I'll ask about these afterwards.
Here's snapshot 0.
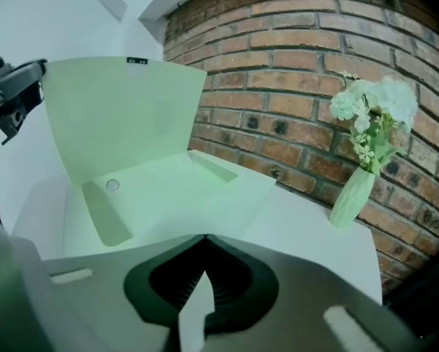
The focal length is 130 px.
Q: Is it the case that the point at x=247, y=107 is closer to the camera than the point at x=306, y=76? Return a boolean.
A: False
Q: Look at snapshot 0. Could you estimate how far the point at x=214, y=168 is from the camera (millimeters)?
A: Around 313 millimetres
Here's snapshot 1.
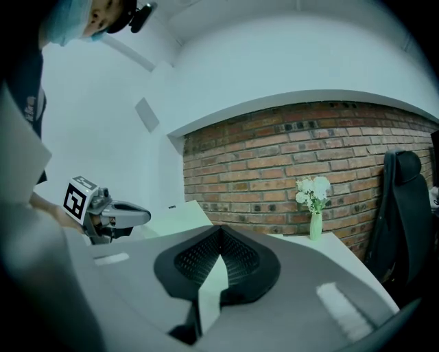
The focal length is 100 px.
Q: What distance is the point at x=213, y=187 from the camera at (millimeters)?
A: Around 632 millimetres
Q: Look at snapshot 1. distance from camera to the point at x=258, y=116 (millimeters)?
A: Around 536 millimetres
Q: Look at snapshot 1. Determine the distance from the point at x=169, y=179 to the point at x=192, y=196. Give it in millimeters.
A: Around 192 millimetres
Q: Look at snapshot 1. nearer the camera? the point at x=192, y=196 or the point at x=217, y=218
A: The point at x=217, y=218
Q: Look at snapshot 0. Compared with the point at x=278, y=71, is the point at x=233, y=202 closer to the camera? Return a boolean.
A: True
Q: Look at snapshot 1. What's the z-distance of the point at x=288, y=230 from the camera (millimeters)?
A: Around 429 millimetres
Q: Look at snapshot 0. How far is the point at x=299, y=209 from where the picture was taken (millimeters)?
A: Around 258 millimetres
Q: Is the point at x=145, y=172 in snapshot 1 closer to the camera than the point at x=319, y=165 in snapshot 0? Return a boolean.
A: False
